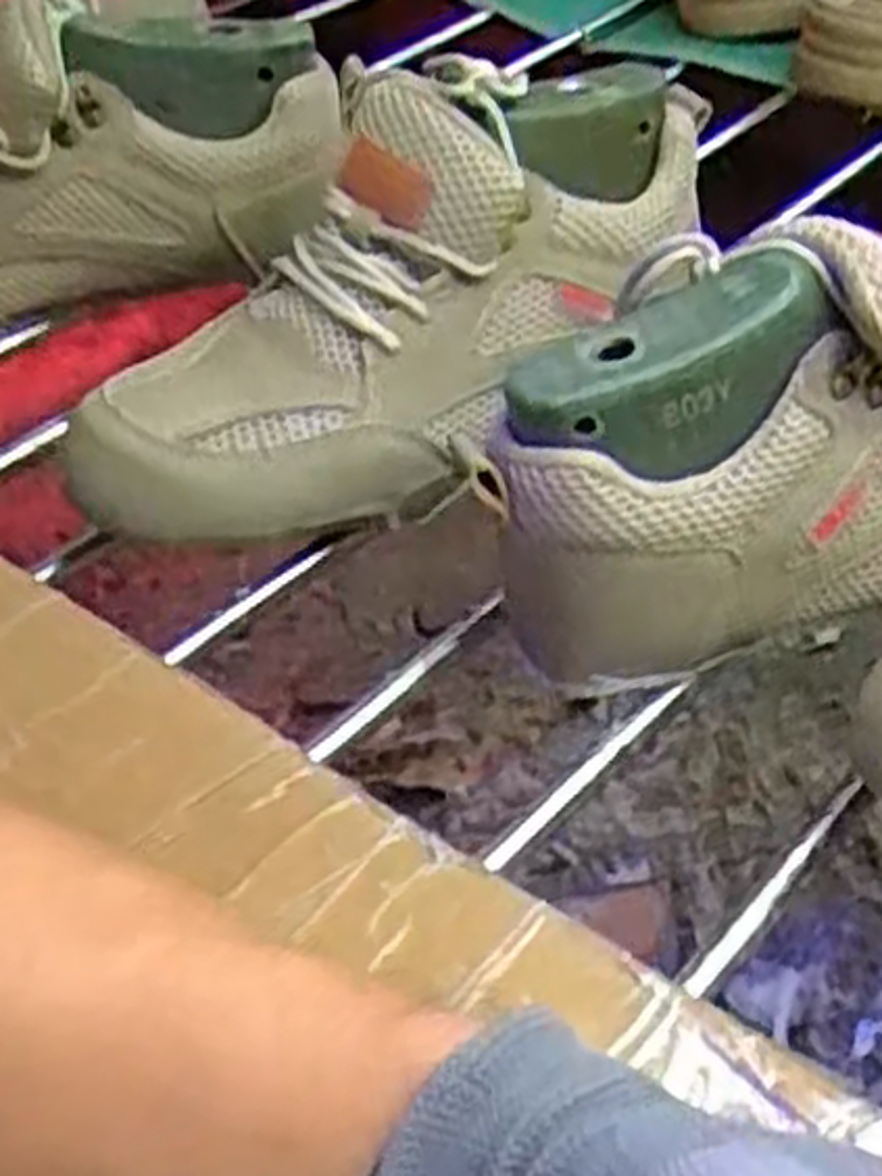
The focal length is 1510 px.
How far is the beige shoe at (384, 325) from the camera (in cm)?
54.9
